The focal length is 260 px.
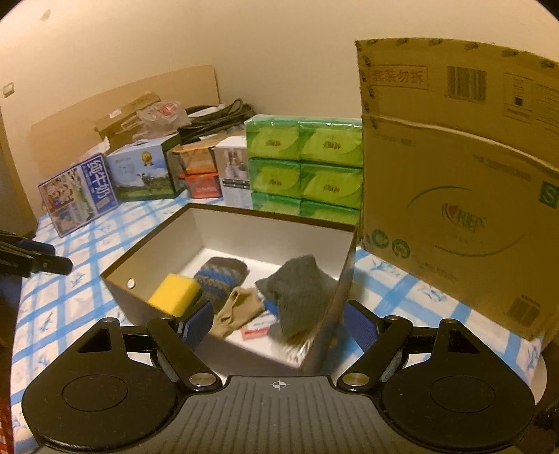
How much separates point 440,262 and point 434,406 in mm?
402

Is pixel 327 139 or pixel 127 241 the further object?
pixel 127 241

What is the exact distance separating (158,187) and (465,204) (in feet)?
2.854

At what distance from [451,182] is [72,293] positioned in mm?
793

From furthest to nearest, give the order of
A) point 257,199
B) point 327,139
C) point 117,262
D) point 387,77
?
point 257,199 > point 327,139 > point 117,262 > point 387,77

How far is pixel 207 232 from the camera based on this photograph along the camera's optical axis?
54.1cm

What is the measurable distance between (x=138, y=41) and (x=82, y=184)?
1.201 meters

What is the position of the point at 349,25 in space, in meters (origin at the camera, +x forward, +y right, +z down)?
(0.738, 0.275, -0.850)

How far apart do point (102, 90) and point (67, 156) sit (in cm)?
47.4

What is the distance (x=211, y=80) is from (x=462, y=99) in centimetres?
181.1

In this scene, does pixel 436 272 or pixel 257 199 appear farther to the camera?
pixel 257 199

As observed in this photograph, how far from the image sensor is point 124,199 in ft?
2.883

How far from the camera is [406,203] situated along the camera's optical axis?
1.265 feet

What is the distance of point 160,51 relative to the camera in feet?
4.177

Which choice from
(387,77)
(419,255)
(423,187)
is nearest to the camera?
(387,77)

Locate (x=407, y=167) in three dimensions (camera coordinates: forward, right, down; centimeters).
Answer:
(35.3, 19.5, -11.3)

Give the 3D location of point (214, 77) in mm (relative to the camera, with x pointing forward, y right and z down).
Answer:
(1574, -464, -1184)

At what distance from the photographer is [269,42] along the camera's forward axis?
107.5 cm

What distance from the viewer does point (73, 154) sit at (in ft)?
3.826

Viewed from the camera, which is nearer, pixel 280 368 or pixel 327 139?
pixel 280 368

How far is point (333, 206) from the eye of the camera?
520 millimetres

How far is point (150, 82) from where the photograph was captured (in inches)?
51.97

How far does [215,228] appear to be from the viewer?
1.713 feet
